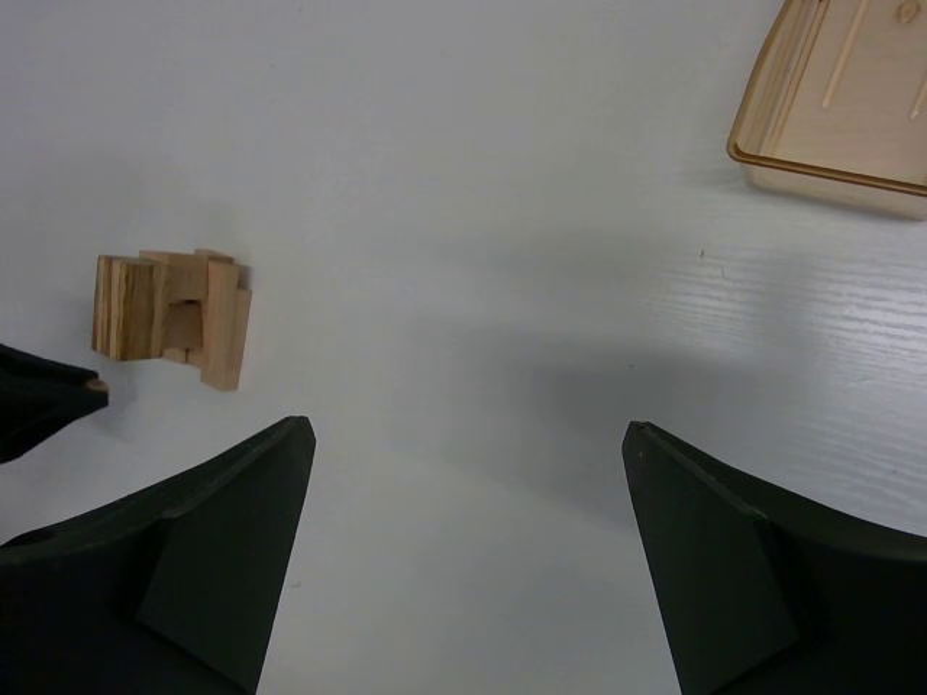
L/R offset to the light-wood tray at pixel column 832, row 116 - 16cm to the right
the light-wood tray at pixel column 832, row 116 camera depth - 24cm
